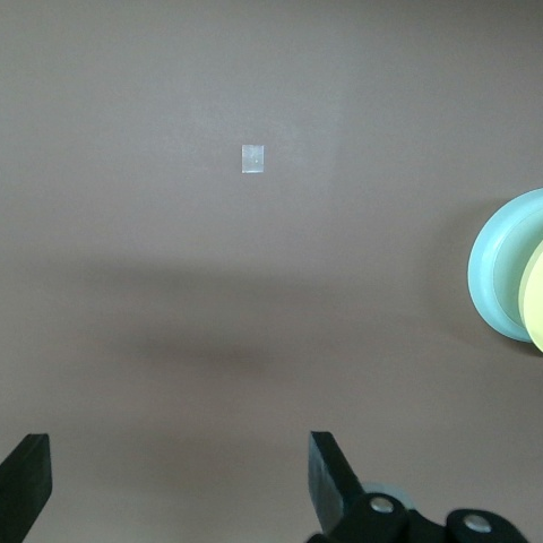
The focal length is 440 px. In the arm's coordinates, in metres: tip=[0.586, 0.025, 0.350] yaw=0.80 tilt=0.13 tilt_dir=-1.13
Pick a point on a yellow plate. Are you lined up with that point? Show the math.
Yellow plate: pixel (541, 296)
Spot straight below the gripper: (212, 267)
Offset right in the picture ≈ 0.325 m
Offset up in the picture ≈ -0.017 m
Picture right, in the arm's axes = (cos(yaw), sin(yaw)) = (cos(0.80), sin(0.80)) = (0.697, 0.717)
Picture up, in the arm's axes = (-sin(yaw), cos(yaw)) = (-0.717, 0.697)
Move = offset right × picture right + offset up × picture up = 0.325 × (0.697, 0.717) + (-0.017) × (-0.717, 0.697) = (0.239, 0.221) m
Target = tip + move = (0.586, 0.025) + (0.239, 0.221) = (0.825, 0.246) m
Distance to move = √(0.239² + 0.221²) = 0.326 m
Lined up (within 0.02 m)? 0.326 ≥ 0.02, so no
